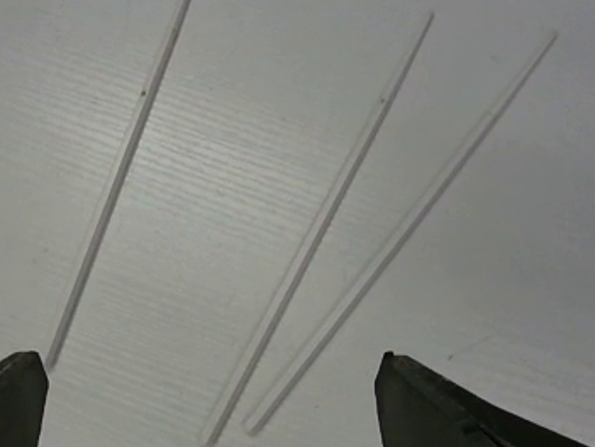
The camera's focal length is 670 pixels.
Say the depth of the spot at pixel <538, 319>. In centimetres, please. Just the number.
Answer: 30.4
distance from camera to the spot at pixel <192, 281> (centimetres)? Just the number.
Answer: 31.6
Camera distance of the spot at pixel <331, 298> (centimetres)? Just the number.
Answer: 31.1
